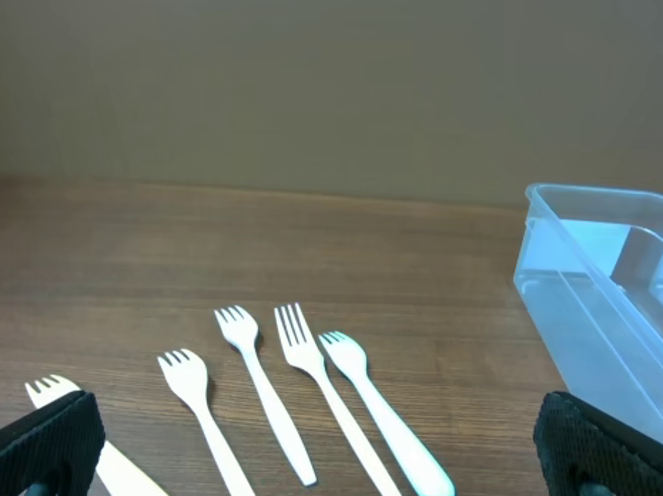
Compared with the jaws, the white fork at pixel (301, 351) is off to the left.
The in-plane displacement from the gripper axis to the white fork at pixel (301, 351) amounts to 0.02 meters left and 0.15 meters down.
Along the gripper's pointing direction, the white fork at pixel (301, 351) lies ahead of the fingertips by 0.21 meters.
